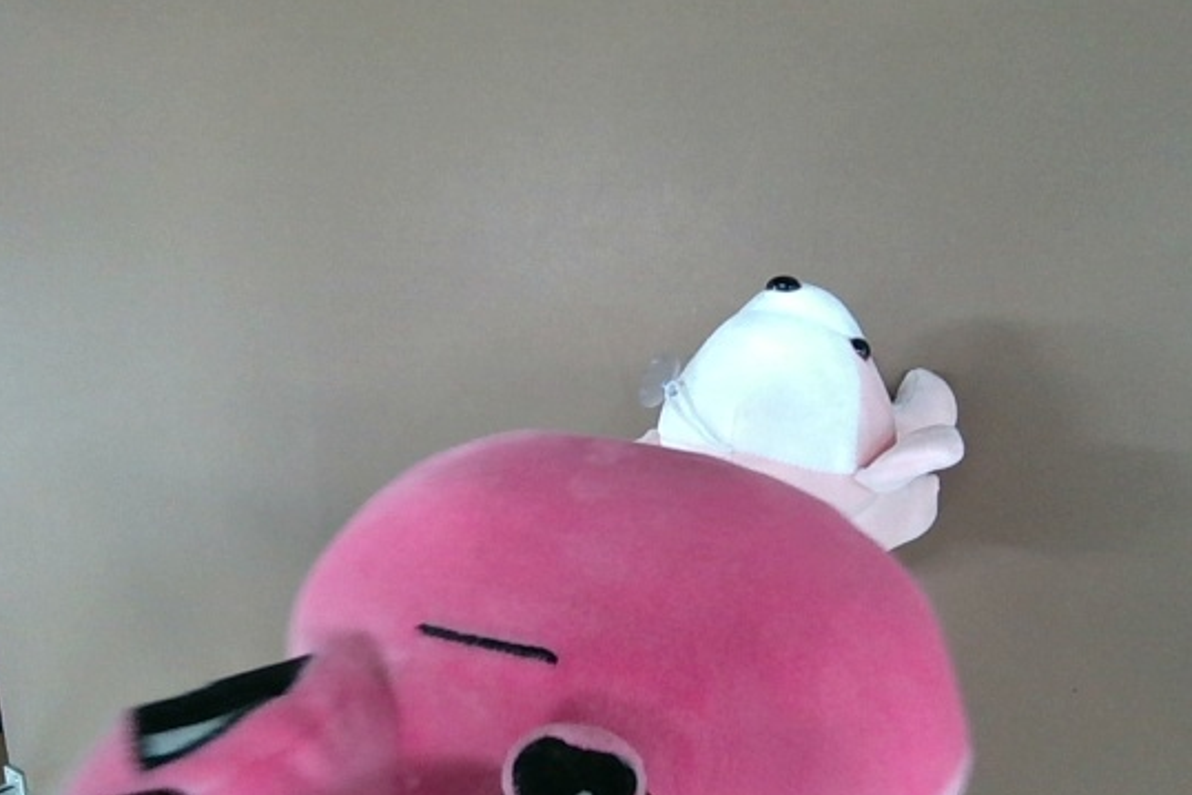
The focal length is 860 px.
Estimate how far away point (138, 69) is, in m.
0.79
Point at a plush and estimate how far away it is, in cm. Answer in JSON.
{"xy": [643, 605], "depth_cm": 18.0}
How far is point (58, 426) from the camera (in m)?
1.00
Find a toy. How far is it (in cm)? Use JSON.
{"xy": [783, 395], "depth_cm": 35.2}
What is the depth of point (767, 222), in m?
0.50
